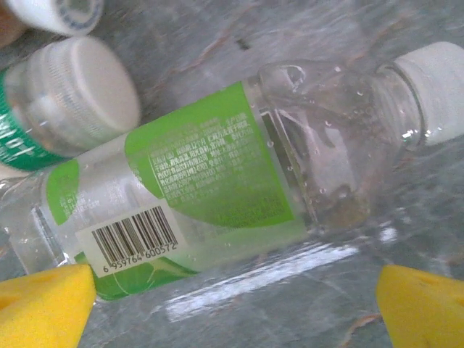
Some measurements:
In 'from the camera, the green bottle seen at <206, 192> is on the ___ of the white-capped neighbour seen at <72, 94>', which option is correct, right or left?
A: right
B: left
A
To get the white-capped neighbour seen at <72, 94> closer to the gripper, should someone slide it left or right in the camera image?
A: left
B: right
B
